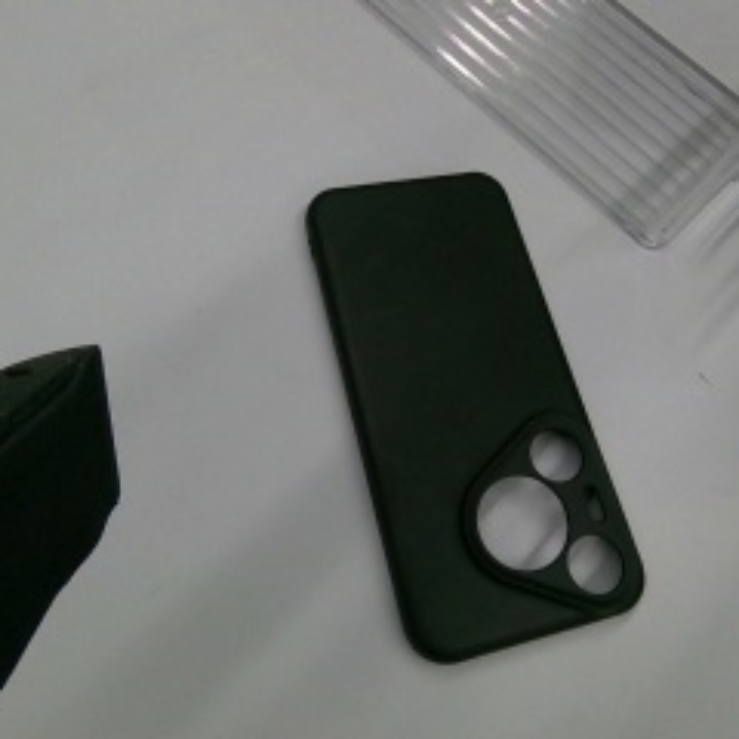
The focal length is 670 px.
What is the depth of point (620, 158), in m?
0.28
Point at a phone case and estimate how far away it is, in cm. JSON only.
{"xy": [460, 383], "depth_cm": 22.4}
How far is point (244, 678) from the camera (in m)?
0.19
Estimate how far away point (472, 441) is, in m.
0.22
